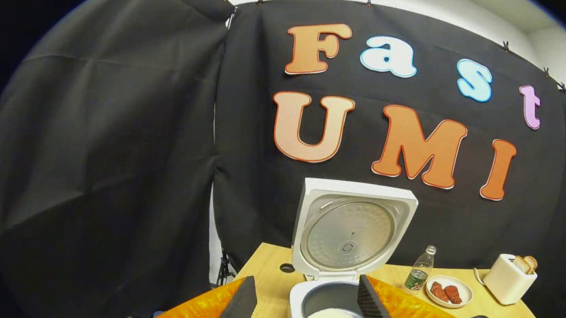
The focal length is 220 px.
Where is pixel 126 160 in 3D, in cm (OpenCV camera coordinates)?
(-47.3, -1.8, 54.0)

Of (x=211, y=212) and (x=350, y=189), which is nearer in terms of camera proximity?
(x=350, y=189)

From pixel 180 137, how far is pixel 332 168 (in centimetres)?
60.5

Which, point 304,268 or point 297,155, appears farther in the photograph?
point 297,155

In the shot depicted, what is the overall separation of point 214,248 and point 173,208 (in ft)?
1.501

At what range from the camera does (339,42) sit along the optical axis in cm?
78.9

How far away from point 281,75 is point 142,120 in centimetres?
57.6

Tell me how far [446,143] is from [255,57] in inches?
35.81

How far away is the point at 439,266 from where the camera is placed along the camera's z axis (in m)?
0.691

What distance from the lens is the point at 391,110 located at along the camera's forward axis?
2.425 feet

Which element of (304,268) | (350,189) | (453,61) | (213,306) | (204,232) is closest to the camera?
(213,306)

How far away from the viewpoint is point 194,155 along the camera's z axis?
0.865 metres

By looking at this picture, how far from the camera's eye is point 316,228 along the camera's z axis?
0.369 meters

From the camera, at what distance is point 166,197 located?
0.722m

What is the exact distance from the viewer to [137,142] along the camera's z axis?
22.86 inches

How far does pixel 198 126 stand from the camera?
865 mm

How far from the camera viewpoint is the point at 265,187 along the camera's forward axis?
0.983 metres

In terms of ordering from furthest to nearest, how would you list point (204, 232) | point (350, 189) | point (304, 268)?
point (204, 232) → point (304, 268) → point (350, 189)

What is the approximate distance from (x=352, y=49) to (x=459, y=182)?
0.749m

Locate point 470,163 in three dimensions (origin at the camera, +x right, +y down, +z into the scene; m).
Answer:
(0.741, -0.014, 0.647)

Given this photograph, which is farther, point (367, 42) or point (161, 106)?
point (367, 42)

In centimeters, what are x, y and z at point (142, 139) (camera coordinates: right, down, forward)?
(-44.7, -9.0, 59.8)

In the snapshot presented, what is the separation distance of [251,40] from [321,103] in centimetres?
50.8
